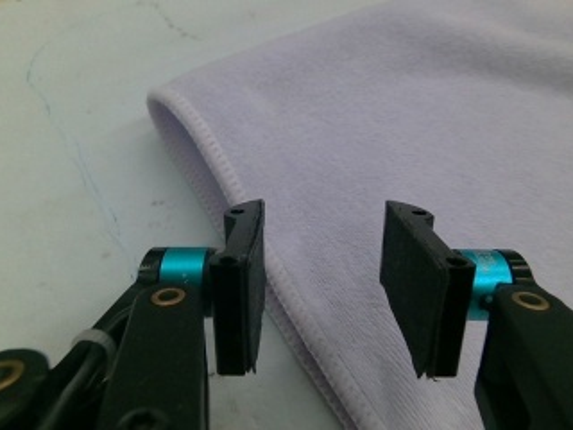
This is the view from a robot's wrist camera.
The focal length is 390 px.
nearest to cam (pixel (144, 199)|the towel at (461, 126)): pixel (144, 199)
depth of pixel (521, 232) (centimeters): 15.4
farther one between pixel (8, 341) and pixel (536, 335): pixel (8, 341)
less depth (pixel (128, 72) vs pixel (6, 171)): pixel (6, 171)
